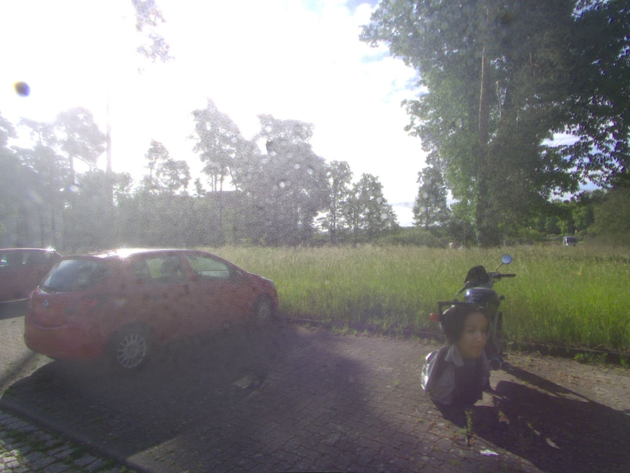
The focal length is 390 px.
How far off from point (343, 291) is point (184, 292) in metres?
3.33

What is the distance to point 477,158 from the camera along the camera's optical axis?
27.1 meters

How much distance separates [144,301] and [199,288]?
34.9 inches

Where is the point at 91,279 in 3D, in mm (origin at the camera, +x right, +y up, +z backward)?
(-2644, -492, -4557)

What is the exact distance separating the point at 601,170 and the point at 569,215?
4177mm

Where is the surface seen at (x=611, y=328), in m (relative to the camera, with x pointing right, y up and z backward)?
(4.01, -1.19, -5.22)

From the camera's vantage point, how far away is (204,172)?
185 ft

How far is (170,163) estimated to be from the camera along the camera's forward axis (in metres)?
74.8

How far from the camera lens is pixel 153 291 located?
491 centimetres

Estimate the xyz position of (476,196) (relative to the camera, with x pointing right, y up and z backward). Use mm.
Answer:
(9676, 2297, -23253)

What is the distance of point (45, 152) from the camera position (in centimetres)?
6180

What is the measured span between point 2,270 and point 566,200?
28.8m

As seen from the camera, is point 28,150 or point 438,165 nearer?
point 438,165

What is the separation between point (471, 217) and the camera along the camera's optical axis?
89.4 ft

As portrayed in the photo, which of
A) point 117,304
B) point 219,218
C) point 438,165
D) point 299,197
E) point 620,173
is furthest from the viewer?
point 299,197

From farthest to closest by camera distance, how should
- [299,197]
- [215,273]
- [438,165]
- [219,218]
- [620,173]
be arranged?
[299,197]
[219,218]
[438,165]
[620,173]
[215,273]

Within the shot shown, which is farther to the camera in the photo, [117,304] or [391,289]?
[391,289]

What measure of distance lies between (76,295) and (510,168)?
18949mm

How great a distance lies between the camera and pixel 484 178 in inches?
894

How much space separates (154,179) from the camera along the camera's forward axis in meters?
76.2

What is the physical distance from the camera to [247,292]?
6.40 m

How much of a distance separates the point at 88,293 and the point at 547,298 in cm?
621

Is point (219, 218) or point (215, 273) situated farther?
point (219, 218)
